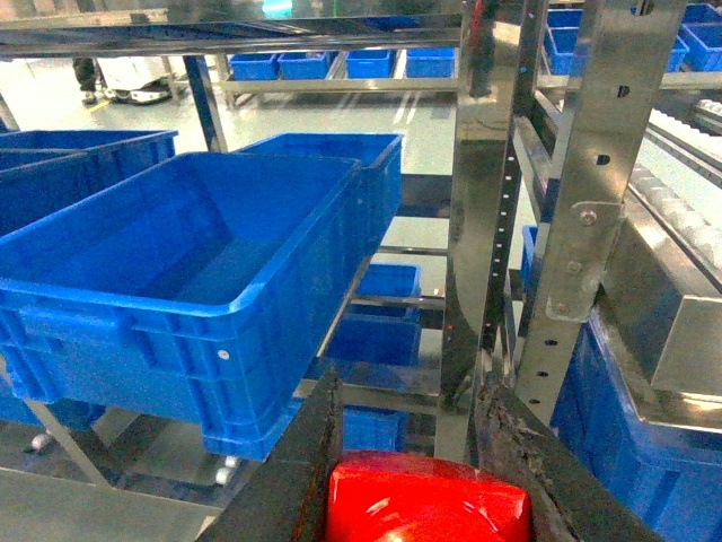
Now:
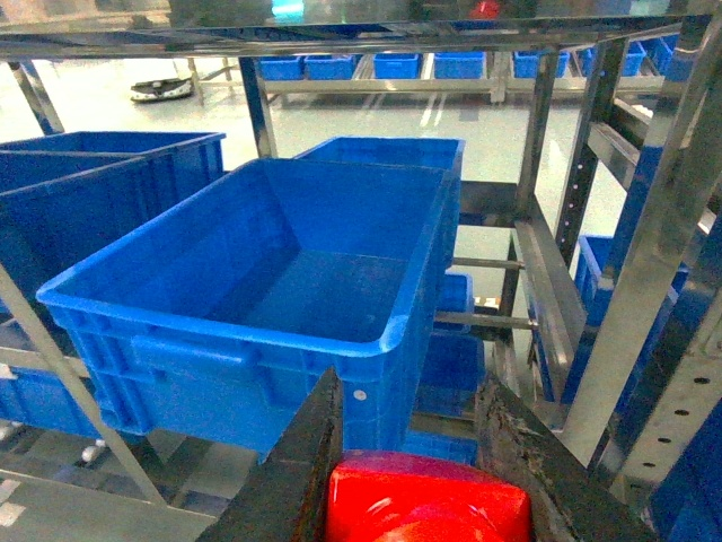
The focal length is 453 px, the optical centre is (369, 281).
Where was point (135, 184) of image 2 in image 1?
[78, 179]
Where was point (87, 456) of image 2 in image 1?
[36, 444]
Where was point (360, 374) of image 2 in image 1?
[219, 334]
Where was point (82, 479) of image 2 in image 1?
[30, 465]
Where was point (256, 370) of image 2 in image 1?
[132, 335]
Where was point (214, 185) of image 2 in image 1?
[139, 176]
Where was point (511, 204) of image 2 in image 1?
[451, 195]
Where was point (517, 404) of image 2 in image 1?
on the gripper
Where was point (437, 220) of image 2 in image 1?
[329, 204]
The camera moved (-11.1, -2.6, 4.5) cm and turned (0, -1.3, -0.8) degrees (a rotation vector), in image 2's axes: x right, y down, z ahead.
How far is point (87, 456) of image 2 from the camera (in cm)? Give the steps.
Match in image 1: (36, 444)
Lens distortion: small
Without the rotation = (36, 444) rotated by (0, 1.3, 0.8) degrees = (49, 437)
Disparity in x = 49 - 87 = -38 px
Pixels from centre = 49 - 369 = -320 px
Depth = (focal length * move right - pixels from centre * move ahead) / disparity = (453 * (-11.1) - (-320) * 4.5) / (-38) = (-5028.3 - (-1440)) / (-38) = -3588.3 / (-38) = 94.4 cm
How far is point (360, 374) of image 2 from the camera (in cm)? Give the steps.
Match in image 1: (219, 334)
Lens distortion: small
Without the rotation = (219, 334) rotated by (0, 1.3, 0.8) degrees = (230, 332)
Disparity in x = 230 - 360 = -130 px
Pixels from centre = 230 - 369 = -139 px
Depth = (focal length * move right - pixels from centre * move ahead) / disparity = (453 * (-11.1) - (-139) * 4.5) / (-130) = (-5028.3 - (-625.5)) / (-130) = -4402.8 / (-130) = 33.9 cm
